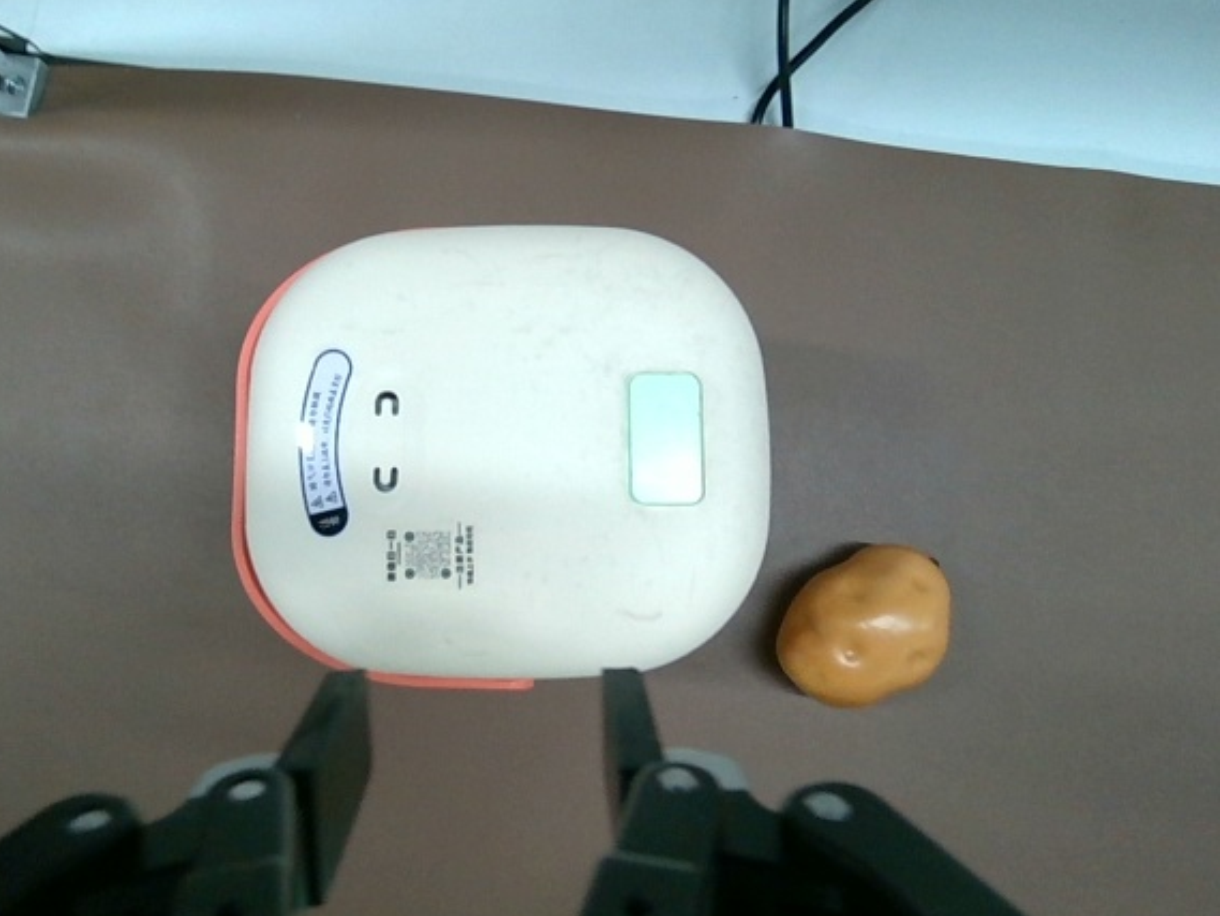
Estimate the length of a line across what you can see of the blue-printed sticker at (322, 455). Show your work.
Real size: about 6.5 cm
Edges: (321, 535), (324, 350)
Size in the image = sqrt((324 - 321)^2 + (535 - 350)^2) = 185 px
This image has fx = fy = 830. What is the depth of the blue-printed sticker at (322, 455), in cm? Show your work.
Depth = focal length * real size / size in the image = 830 * 6.5 / 185 = 29.2 cm
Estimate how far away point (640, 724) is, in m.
0.129
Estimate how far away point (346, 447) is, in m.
0.290
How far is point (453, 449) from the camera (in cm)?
28.7
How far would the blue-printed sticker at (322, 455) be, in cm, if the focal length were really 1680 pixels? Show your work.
Depth = focal length * real size / size in the image = 1680 * 6.5 / 185 = 59.0 cm
